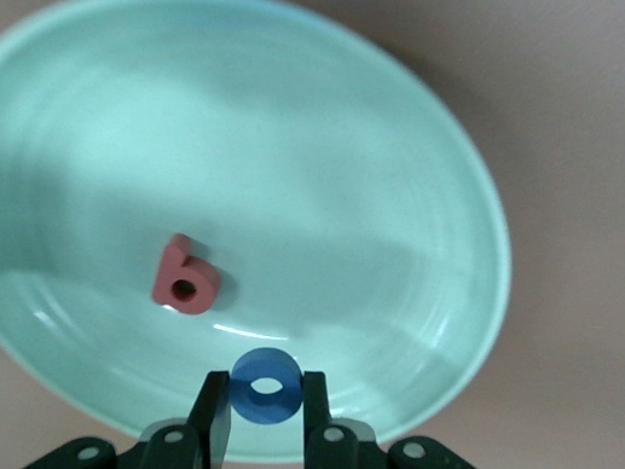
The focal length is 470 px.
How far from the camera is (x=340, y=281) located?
0.183 metres

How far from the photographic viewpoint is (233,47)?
13.4cm

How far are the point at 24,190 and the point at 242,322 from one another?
9.8cm

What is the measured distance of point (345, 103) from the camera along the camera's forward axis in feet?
0.465

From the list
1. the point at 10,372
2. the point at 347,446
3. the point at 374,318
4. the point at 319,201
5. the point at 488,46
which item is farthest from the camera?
the point at 10,372

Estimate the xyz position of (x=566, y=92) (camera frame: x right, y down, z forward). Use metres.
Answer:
(0.078, -0.044, 0.145)

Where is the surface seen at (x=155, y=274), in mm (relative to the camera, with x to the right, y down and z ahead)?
(-64, 17, 190)

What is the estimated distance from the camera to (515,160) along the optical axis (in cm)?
15.8

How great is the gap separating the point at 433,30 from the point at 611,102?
6.0cm

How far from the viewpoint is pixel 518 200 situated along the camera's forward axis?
0.166 meters

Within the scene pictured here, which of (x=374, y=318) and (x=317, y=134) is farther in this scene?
(x=374, y=318)

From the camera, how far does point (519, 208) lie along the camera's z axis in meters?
0.168

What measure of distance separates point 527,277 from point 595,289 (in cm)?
2.7

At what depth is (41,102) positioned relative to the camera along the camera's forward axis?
14.4cm

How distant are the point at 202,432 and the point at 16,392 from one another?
18.5 cm

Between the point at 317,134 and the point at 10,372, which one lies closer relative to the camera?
the point at 317,134

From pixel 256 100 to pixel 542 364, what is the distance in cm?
16.5

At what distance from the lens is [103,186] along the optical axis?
16.9 centimetres

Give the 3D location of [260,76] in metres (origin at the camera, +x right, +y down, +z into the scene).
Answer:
(-0.016, -0.048, 0.140)

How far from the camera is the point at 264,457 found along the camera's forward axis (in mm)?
216

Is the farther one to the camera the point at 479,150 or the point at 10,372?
the point at 10,372

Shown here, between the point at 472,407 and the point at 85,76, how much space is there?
8.44 inches

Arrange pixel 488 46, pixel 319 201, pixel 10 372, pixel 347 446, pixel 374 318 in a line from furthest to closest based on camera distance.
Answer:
pixel 10 372, pixel 374 318, pixel 319 201, pixel 488 46, pixel 347 446
